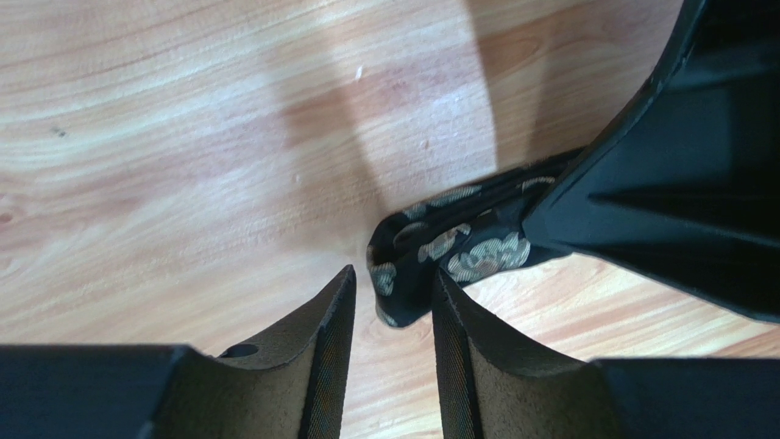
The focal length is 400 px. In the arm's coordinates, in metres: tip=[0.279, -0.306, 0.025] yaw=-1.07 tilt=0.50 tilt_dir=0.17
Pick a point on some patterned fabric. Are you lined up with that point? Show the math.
Patterned fabric: at (456, 232)
Going straight down, the gripper lands at: (393, 273)
Gap right in the image ≈ 0.022 m
Gap up in the image ≈ 0.018 m
Image right, in the arm's axes = (cos(yaw), sin(yaw)) = (cos(-1.07), sin(-1.07)) = (0.480, -0.877)
Image up, in the arm's axes = (-sin(yaw), cos(yaw)) = (0.877, 0.480)
Move = gap right × image right + gap up × image up = 0.022 × (0.480, -0.877) + 0.018 × (0.877, 0.480) = (0.026, -0.011) m
Goal = tip + move = (0.279, -0.306) + (0.026, -0.011) = (0.305, -0.317) m
Length of the move = √(0.026² + (-0.011)²) = 0.028 m
Lined up (within 0.02 m)? 0.028 ≥ 0.02, so no
